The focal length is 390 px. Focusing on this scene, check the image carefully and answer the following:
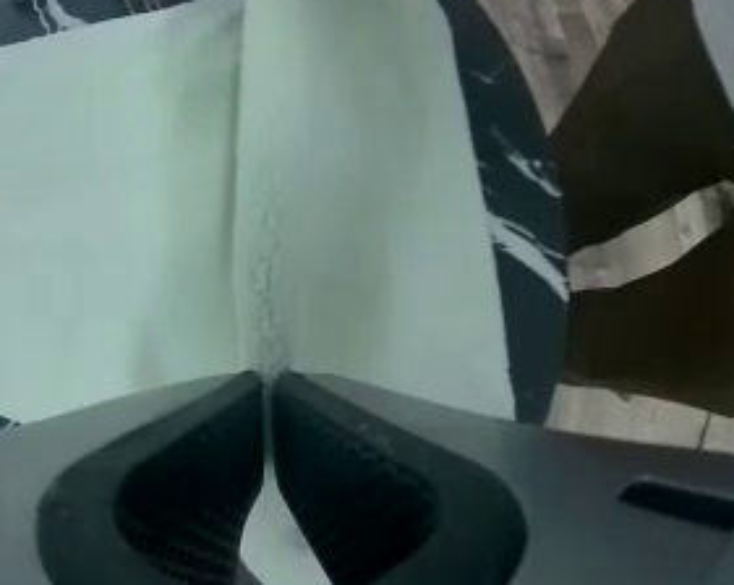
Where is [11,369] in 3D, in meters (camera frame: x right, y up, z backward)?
(-0.212, -0.063, -0.187)

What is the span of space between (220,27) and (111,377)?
0.773 feet

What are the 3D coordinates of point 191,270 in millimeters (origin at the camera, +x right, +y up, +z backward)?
(-91, 9, -195)

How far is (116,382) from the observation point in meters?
0.19

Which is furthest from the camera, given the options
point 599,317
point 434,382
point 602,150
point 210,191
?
point 599,317

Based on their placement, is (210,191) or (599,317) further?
(599,317)

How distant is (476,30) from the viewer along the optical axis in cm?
21.9

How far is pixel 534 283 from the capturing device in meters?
0.20

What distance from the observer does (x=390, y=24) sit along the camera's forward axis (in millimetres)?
198

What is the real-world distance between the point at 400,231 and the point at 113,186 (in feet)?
0.57

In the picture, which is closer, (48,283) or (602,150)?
(48,283)

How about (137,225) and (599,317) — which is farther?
(599,317)

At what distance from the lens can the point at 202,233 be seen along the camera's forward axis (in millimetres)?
197

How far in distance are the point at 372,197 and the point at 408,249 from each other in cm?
3.0

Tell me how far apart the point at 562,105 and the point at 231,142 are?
3.448ft

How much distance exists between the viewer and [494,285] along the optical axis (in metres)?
0.20

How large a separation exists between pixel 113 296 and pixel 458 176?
0.651 ft

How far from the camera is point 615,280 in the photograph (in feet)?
3.03

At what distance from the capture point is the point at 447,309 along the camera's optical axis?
183 mm

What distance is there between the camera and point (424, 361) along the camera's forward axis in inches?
6.97

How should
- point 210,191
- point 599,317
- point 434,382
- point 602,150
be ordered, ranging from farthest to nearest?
point 599,317
point 602,150
point 210,191
point 434,382

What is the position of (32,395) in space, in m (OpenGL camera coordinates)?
(-0.191, -0.075, -0.186)

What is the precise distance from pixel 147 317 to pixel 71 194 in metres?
0.10
